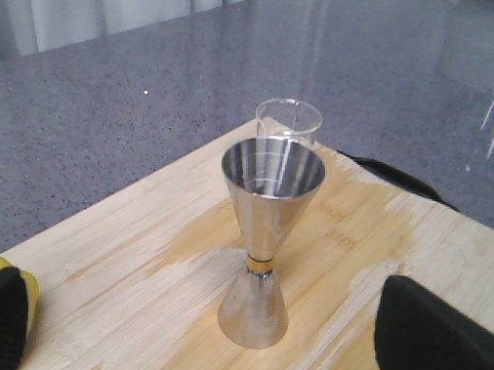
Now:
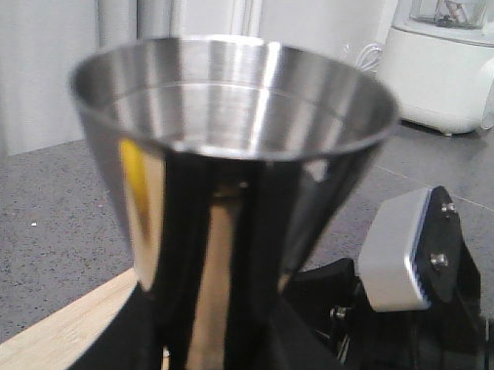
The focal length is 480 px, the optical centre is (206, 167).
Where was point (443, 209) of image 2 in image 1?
out of view
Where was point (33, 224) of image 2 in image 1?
[145, 91]
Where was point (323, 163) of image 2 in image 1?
moved
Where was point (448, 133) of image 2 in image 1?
out of view
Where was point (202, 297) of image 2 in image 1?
moved
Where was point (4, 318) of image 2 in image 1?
[137, 163]
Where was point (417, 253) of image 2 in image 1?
out of view
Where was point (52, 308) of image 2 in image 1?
[175, 157]
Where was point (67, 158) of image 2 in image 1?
[163, 36]
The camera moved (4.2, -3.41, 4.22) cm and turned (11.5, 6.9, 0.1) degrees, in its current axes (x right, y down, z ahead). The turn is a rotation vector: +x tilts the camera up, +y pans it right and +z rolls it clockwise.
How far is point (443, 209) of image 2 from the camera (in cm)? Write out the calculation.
In image 1: out of view, so can't triangulate
Estimated depth ≈ 22.3 cm
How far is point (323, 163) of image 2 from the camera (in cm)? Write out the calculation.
In image 1: it moved, so can't triangulate
Estimated depth ≈ 5.7 cm
